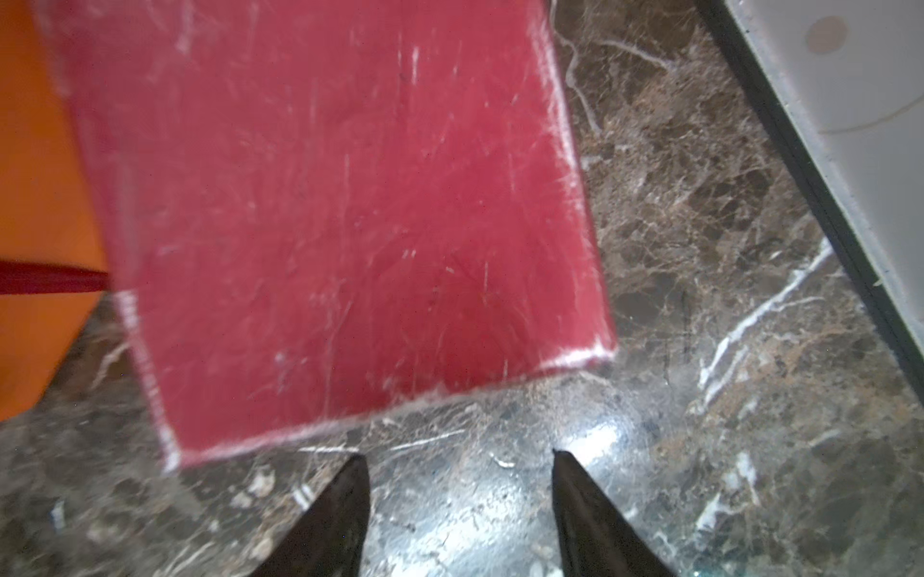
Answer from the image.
the dark red box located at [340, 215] offset left or right of the fingertips: 3.2 centimetres left
Image up/down needed from the gripper's centerline for the dark red box: Up
the dark red box range from camera: 8.4 centimetres
